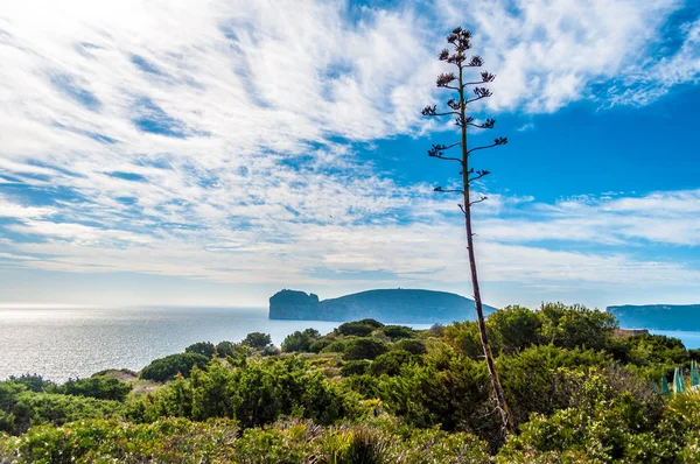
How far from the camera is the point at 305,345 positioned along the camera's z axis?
42.9 meters

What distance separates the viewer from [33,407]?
45.5 feet

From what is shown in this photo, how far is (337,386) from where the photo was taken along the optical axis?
10.7 meters

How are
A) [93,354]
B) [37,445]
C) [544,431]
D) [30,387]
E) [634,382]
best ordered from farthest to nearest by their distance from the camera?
[93,354], [30,387], [634,382], [544,431], [37,445]

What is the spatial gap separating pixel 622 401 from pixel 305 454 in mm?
4570

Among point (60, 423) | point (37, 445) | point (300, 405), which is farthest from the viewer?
point (60, 423)

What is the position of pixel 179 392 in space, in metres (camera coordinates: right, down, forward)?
(-4.01, 3.77, 9.52)

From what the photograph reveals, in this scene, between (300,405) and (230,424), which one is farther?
(300,405)

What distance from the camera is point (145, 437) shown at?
4.99 meters

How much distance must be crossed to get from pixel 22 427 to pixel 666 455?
55.2ft

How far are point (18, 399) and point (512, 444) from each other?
54.5ft

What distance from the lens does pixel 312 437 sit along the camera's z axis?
5551 millimetres

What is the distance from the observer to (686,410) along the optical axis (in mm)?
5562

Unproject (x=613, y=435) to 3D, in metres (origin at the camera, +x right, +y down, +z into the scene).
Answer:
(3.44, 2.67, 5.31)

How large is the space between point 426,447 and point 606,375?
3.90 metres

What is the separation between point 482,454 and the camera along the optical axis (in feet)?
19.4

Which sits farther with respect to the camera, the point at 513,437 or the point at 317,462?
the point at 513,437

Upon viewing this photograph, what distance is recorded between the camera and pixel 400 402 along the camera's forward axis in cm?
963

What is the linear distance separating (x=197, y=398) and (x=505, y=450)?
20.6ft

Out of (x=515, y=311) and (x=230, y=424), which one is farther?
(x=515, y=311)

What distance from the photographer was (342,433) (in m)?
5.22

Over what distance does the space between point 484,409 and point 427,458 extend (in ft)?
13.5

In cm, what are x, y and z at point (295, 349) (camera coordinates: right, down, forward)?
(-568, 1227, 4244)
